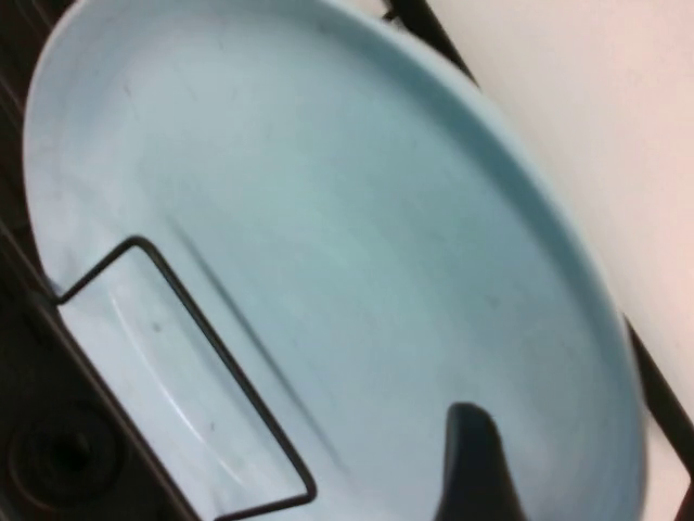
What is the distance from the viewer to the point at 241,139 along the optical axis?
19.6cm

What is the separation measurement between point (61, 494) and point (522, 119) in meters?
0.215

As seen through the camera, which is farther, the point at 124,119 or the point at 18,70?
the point at 18,70

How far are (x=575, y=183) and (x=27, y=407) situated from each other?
214 millimetres

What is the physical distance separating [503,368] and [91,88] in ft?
0.480

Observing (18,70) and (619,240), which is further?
(18,70)

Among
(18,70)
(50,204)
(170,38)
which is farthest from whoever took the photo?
(18,70)

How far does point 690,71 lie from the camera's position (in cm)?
20.0

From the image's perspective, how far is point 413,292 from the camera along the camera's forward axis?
0.630 feet

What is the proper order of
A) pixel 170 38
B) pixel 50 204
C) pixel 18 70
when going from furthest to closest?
pixel 18 70, pixel 50 204, pixel 170 38

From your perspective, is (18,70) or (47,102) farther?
(18,70)

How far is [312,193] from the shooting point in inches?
7.69

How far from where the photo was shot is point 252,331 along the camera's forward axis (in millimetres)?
224

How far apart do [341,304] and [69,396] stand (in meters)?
0.121

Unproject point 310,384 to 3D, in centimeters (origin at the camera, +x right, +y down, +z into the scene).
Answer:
(-0.9, 3.9, 22.1)

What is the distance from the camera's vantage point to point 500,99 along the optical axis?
0.230 metres

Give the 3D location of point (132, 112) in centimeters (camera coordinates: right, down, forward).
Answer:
(-6.3, -4.8, 20.3)

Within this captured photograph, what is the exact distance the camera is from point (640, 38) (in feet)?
0.669

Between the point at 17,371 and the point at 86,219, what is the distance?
6.7cm

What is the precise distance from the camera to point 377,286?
0.648 feet

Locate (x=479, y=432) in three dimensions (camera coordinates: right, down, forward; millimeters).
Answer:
(22, 25, 100)

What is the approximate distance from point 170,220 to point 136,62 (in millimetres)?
54

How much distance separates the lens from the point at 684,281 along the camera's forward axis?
22.7 cm
